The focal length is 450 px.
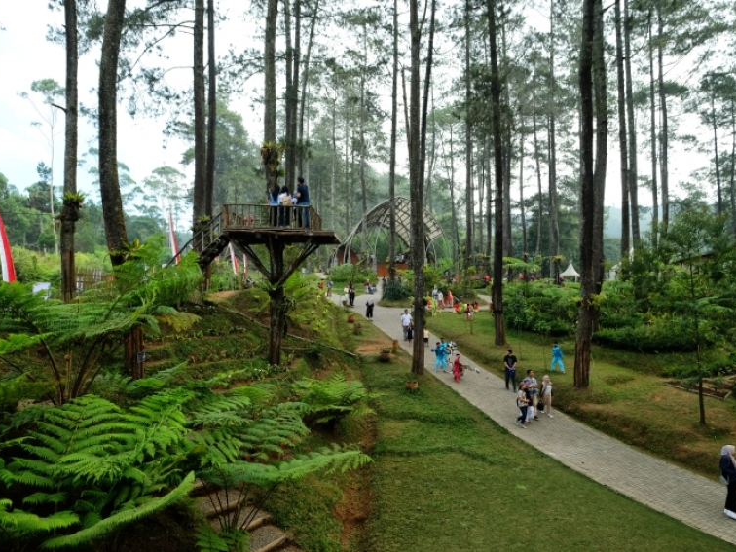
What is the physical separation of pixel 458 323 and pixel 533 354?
6.25 m

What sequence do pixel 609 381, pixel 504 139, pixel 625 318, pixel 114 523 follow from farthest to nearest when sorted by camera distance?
1. pixel 504 139
2. pixel 625 318
3. pixel 609 381
4. pixel 114 523

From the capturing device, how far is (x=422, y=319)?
15492 millimetres

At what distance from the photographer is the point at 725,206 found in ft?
169

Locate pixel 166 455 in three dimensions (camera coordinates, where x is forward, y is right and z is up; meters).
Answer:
(3.79, -1.68, -1.50)

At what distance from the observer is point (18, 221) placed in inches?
2167

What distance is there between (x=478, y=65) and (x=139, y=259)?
55.2ft

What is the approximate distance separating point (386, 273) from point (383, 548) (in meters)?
48.8

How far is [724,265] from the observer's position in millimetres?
13608

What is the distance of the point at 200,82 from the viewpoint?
17172mm

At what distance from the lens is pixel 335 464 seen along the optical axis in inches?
187

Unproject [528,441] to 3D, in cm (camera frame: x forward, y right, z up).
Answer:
(1125, 398, -411)

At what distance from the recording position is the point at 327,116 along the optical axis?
170 feet

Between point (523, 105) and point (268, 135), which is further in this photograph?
point (523, 105)

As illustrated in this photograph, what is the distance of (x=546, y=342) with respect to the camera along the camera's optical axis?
2077 centimetres

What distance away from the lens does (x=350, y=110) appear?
48811mm

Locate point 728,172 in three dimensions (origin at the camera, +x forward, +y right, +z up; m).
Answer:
(45.78, 36.44, 10.43)

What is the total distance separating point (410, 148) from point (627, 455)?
11863 mm

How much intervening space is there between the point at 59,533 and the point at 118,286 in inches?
118

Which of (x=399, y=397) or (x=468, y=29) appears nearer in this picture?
(x=399, y=397)

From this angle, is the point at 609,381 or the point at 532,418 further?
the point at 609,381

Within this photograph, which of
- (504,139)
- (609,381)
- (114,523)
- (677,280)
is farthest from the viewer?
(504,139)

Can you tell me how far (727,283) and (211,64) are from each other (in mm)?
19405
